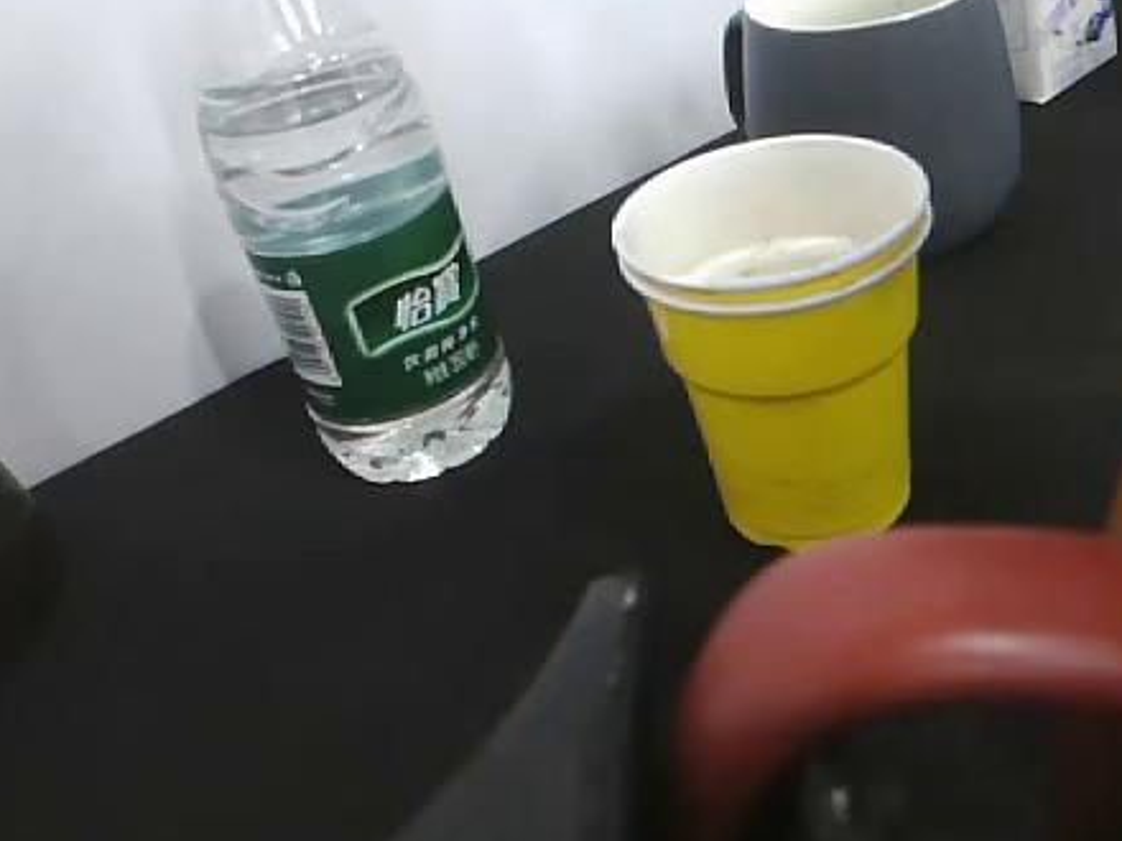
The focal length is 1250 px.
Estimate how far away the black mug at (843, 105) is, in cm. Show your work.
True span ≈ 9.0 cm
Endpoints: (744, 115), (1013, 90)
Apparent span = √((1013 - 744)² + (115 - 90)²) = 270 px
Depth = focal length × true span / apparent span = 1250 × 9.0 / 270 = 41.7 cm
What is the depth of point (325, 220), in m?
0.33
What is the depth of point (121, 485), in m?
0.40
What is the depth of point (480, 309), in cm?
36.8
